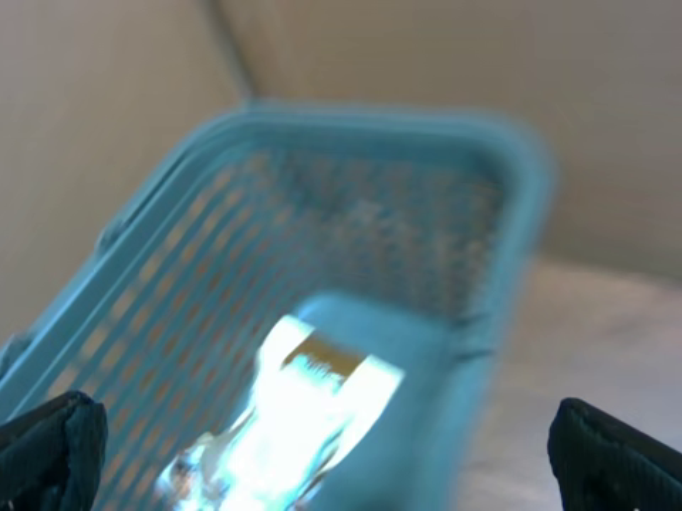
the blurry shiny packet at (294, 391) or the spot at pixel (618, 74) farther away: the blurry shiny packet at (294, 391)
straight-line distance the spot at pixel (144, 118) to the blurry shiny packet at (294, 391): 36.9 centimeters
depth to the spot at pixel (206, 256): 43.2 centimeters
distance from camera to the spot at pixel (101, 257): 34.3 centimeters
